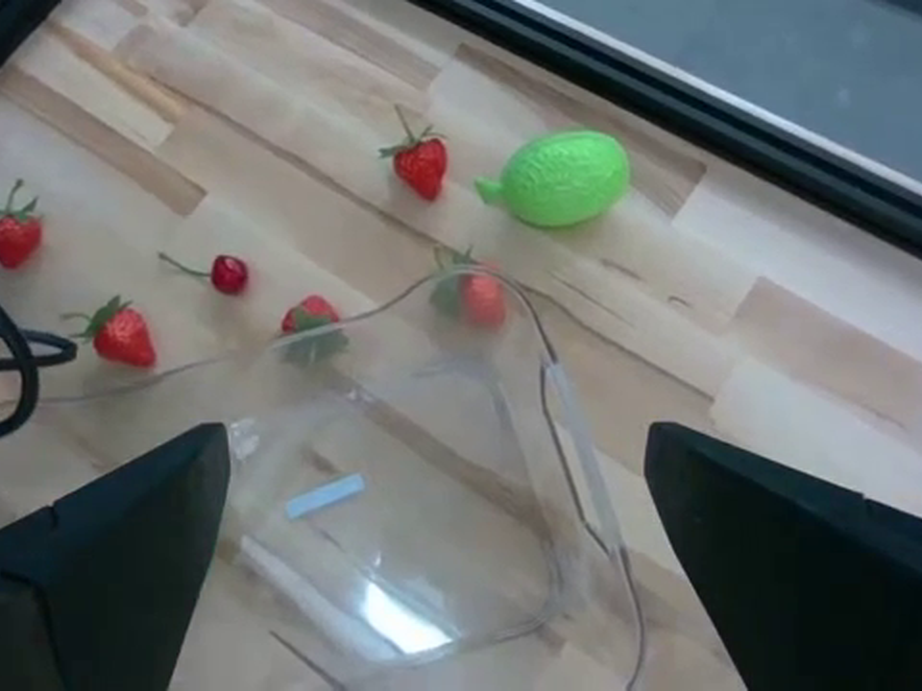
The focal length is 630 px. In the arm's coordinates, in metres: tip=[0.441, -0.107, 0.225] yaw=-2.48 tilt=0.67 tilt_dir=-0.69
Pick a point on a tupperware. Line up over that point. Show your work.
Tupperware: at (419, 478)
Spot straight below the gripper: (492, 506)
Error right in the picture ~ -0.038 m
Error up in the picture ~ 0.014 m
Picture right, in the arm's axes = (cos(yaw), sin(yaw)) = (cos(-2.48), sin(-2.48)) = (-0.789, -0.614)
Picture up, in the arm's axes = (-sin(yaw), cos(yaw)) = (0.614, -0.789)
Move = error right * picture right + error up * picture up = -0.038 * (-0.789, -0.614) + 0.014 * (0.614, -0.789) = (0.039, 0.012) m
Target = tip + move = (0.441, -0.107) + (0.039, 0.012) = (0.480, -0.095) m
Length of the move = sqrt(0.039**2 + 0.012**2) = 0.041 m
Lined up before the move (within 0.02 m)? 0.041 >= 0.02, so no
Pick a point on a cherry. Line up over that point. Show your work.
Cherry: at (227, 275)
Spot straight below the gripper: (492, 506)
Error right in the picture ~ -0.146 m
Error up in the picture ~ 0.128 m
Picture right, in the arm's axes = (cos(yaw), sin(yaw)) = (cos(-2.48), sin(-2.48)) = (-0.789, -0.614)
Picture up, in the arm's axes = (-sin(yaw), cos(yaw)) = (0.614, -0.789)
Move = error right * picture right + error up * picture up = -0.146 * (-0.789, -0.614) + 0.128 * (0.614, -0.789) = (0.194, -0.011) m
Target = tip + move = (0.441, -0.107) + (0.194, -0.011) = (0.635, -0.118) m
Length of the move = sqrt(0.194**2 + (-0.011)**2) = 0.194 m
Lined up before the move (within 0.02 m)? 0.194 >= 0.02, so no
